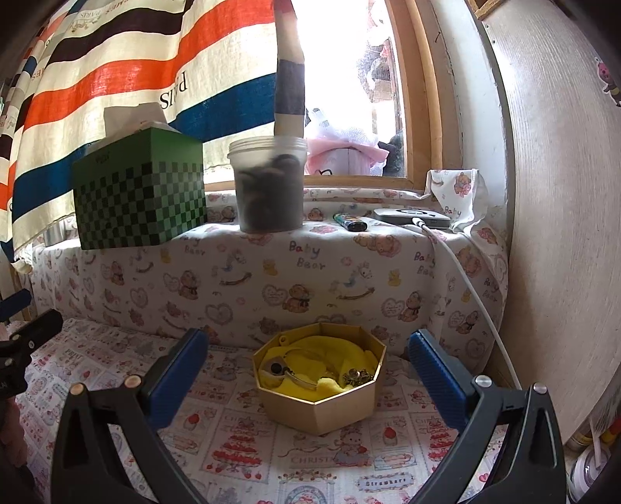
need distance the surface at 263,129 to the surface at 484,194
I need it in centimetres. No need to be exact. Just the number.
29

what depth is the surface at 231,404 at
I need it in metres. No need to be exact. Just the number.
0.19

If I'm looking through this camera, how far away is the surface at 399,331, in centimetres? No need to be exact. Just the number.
26

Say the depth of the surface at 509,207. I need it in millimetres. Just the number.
208

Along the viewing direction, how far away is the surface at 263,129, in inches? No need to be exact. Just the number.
10

